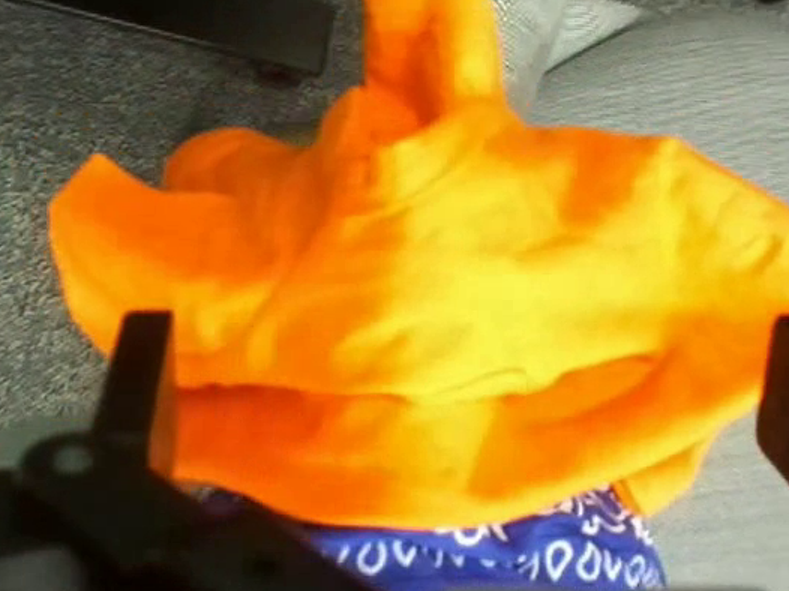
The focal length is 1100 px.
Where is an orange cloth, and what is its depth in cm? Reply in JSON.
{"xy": [479, 293], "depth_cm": 27.6}
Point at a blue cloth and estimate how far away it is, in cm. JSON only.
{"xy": [579, 548], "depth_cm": 30.0}
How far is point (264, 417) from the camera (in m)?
0.290
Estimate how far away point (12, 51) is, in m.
1.082
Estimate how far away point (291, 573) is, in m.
0.090
